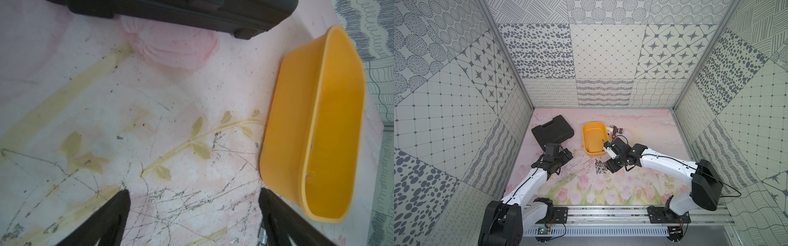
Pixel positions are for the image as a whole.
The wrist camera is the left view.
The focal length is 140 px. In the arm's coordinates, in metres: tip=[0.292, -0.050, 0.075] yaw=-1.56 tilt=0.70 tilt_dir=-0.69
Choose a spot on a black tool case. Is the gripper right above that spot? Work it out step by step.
Black tool case: pixel (192, 12)
Going straight down, the gripper lands at: (168, 173)
Error right in the picture ≈ 0.008 m
Error up in the picture ≈ 0.140 m
Picture right, in the arm's axes = (cos(yaw), sin(yaw)) = (cos(-1.56), sin(-1.56)) = (0.011, -1.000)
Picture up, in the arm's axes = (-sin(yaw), cos(yaw)) = (1.000, 0.011)
Move = error right × picture right + error up × picture up = 0.008 × (0.011, -1.000) + 0.140 × (1.000, 0.011) = (0.140, -0.006) m
Target = tip + move = (0.292, -0.050) + (0.140, -0.006) = (0.432, -0.056) m
Distance to move = √(0.140² + (-0.006)²) = 0.140 m
Lined up (within 0.02 m)? 0.140 ≥ 0.02, so no
